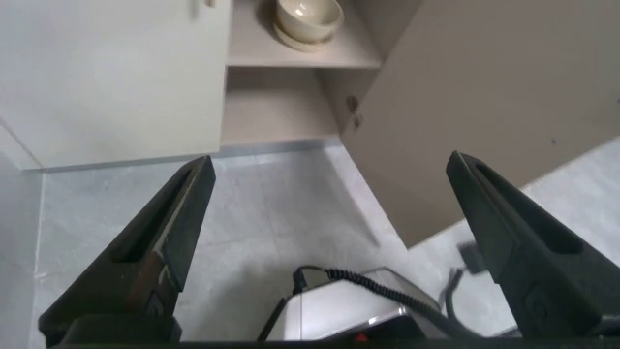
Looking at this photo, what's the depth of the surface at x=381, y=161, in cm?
roughly 86.2cm
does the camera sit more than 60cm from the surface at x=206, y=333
yes
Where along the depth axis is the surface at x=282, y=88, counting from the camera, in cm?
roughly 101.4cm
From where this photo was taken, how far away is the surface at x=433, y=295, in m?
roughly 0.960m
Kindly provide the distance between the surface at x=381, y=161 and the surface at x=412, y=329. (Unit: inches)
roughly 16.4in
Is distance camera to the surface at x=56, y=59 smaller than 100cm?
yes
